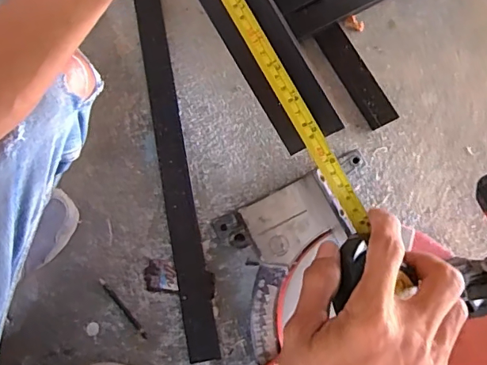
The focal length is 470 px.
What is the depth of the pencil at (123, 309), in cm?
70.0
